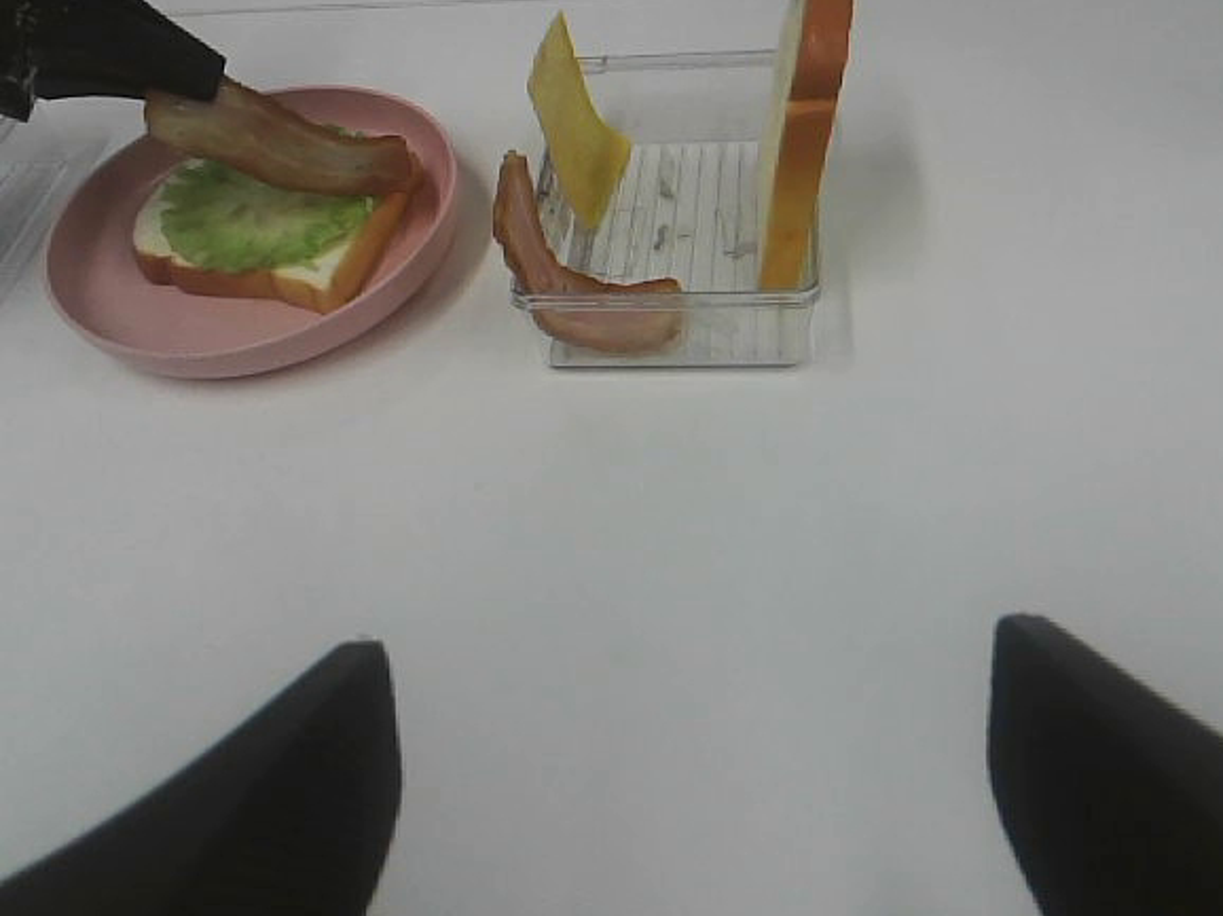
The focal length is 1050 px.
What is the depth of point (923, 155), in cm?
56.2
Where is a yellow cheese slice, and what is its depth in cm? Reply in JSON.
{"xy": [589, 153], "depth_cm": 54.3}
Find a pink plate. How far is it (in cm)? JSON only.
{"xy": [161, 328], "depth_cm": 50.6}
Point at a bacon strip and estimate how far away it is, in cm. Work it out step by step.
Location: (242, 127)
Edge pixels: (146, 96), (411, 186)
Size in pixels = √((411 - 146)² + (186 - 96)²) = 280 px
Real size ≈ 12.7 cm
Depth = focal length · real size / size in pixels = 1050 · 12.7 / 280 = 47.6 cm
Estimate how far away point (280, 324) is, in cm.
50.3
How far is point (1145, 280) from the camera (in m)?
0.492
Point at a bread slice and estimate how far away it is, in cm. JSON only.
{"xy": [815, 32], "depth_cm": 41.2}
